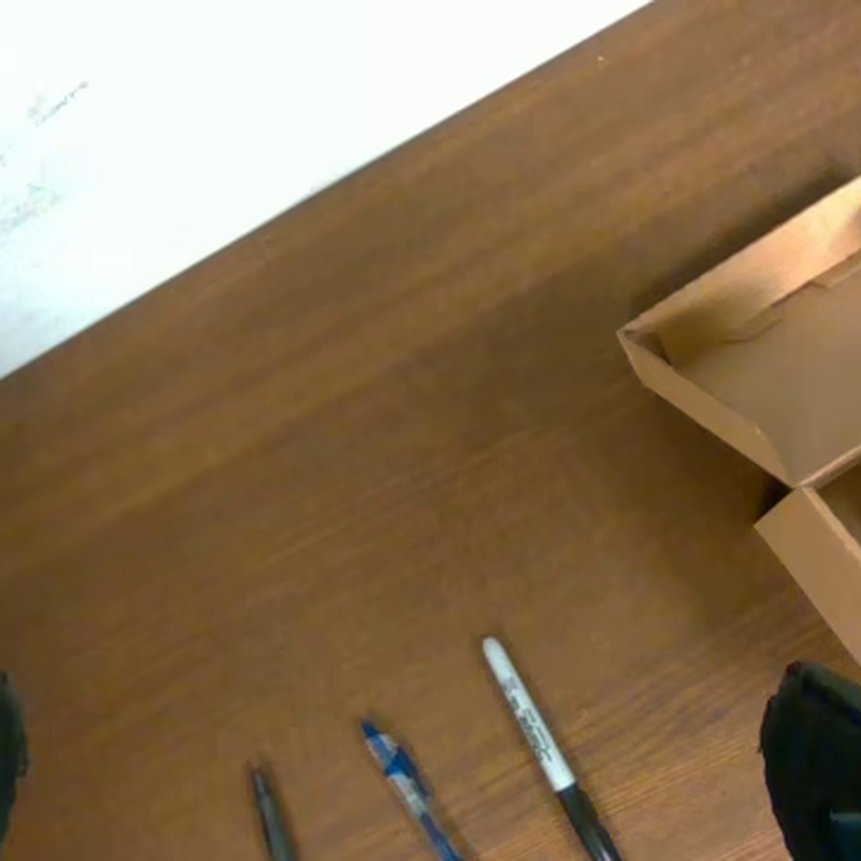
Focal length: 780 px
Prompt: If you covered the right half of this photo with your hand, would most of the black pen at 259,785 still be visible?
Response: yes

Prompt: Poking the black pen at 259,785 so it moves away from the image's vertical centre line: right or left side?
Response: right

